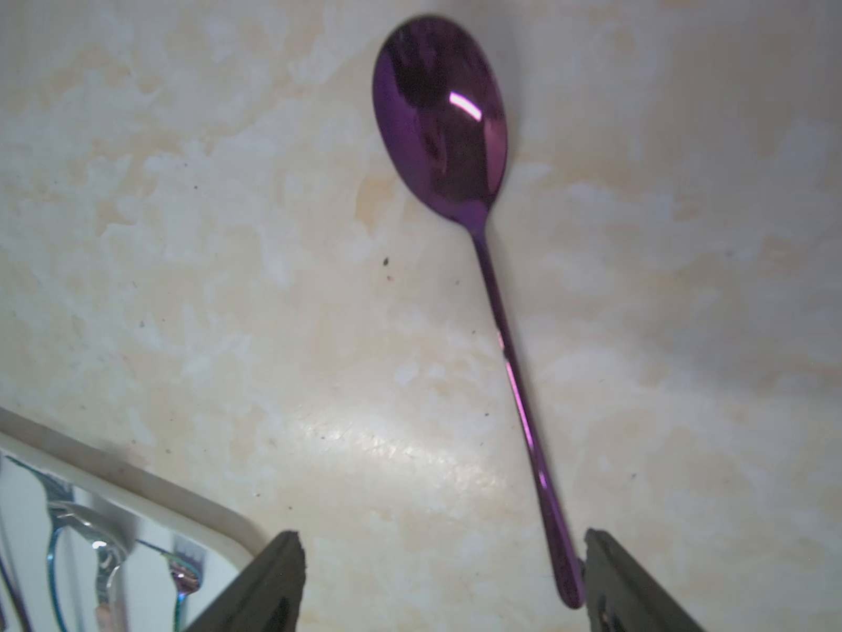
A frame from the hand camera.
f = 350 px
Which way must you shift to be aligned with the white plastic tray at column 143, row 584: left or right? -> Left.
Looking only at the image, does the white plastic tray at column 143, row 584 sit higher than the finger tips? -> No.
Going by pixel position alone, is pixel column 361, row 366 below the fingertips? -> No.
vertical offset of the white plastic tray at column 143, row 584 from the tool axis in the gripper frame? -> Down by 0.168m.
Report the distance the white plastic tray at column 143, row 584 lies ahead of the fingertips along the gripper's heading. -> 0.078m.
